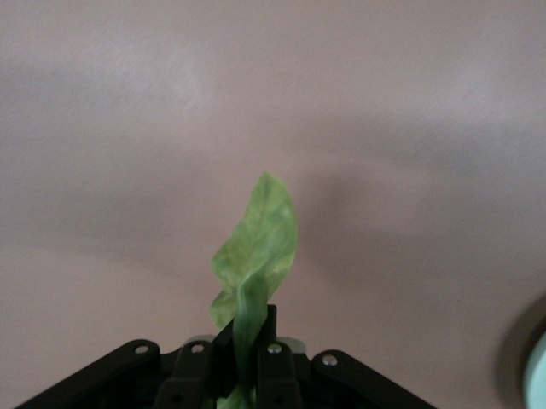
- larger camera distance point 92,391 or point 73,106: Point 73,106
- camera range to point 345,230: 0.269 meters
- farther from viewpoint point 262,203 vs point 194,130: Point 194,130
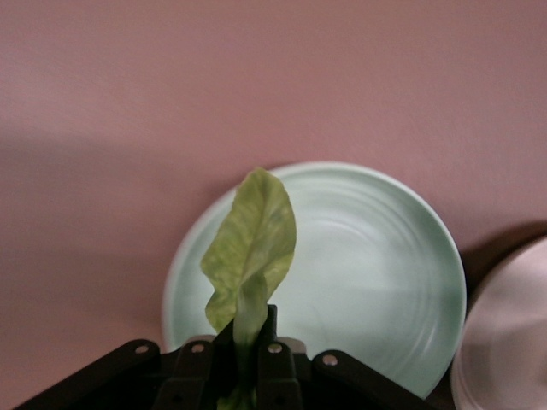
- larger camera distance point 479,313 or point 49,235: Point 479,313
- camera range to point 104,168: 0.196 meters
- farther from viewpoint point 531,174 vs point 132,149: Point 531,174
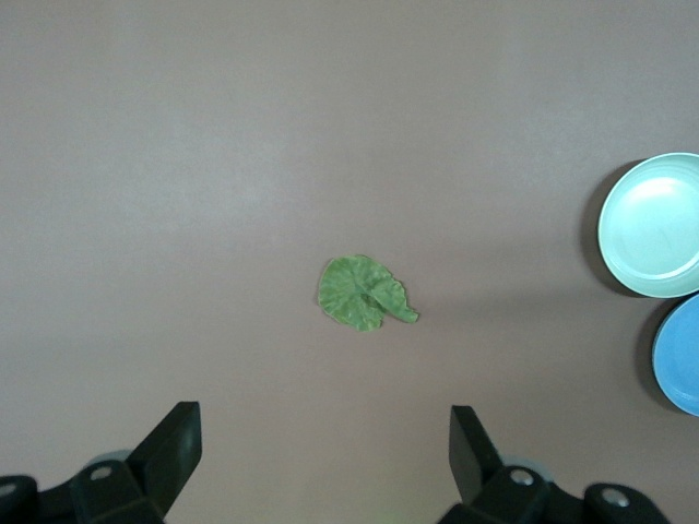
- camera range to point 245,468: 0.645 meters
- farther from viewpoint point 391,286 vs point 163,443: Point 391,286
